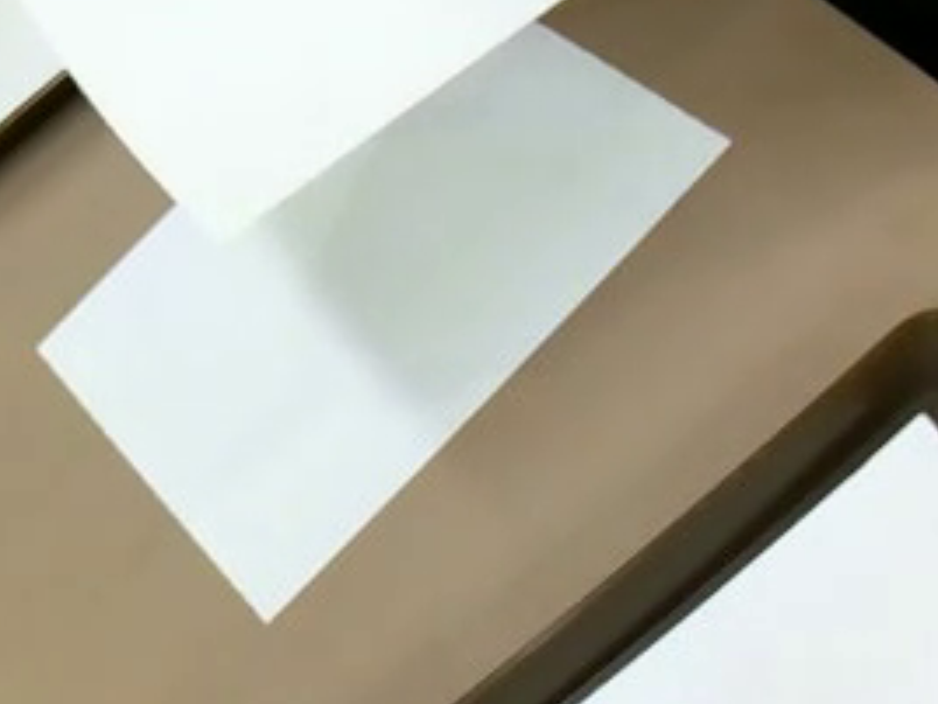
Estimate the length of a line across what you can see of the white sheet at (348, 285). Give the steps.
Actual span ≈ 29.4 cm
Edge pixels: (150, 484), (583, 51)
Apparent span = √((583 − 150)² + (484 − 51)²) = 612 px
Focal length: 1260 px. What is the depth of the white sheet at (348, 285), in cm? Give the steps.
Depth = focal length × actual span ÷ apparent span = 1260 × 29.4 ÷ 612 = 60.5 cm
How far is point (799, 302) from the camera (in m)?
0.499
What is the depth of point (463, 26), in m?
0.413
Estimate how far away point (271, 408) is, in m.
0.578
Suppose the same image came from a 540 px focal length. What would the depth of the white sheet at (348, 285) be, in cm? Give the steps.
Depth = focal length × actual span ÷ apparent span = 540 × 29.4 ÷ 612 = 25.9 cm
